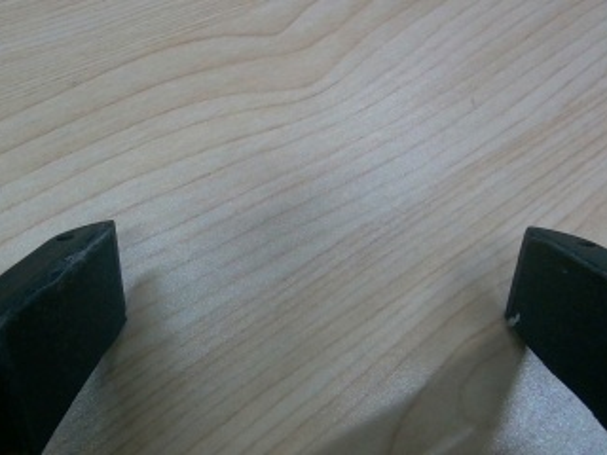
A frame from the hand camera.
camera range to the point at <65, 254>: 68 mm
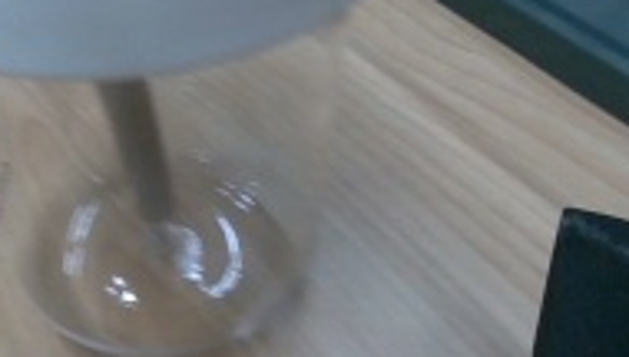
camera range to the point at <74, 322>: 149 mm
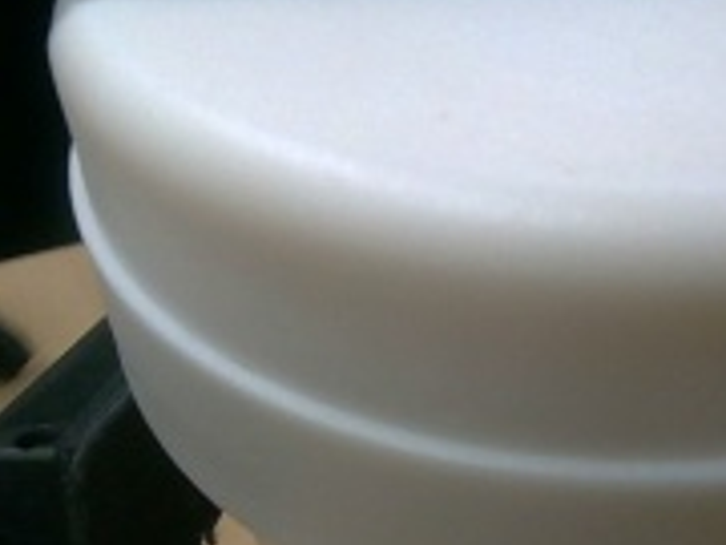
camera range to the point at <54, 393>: 75 mm
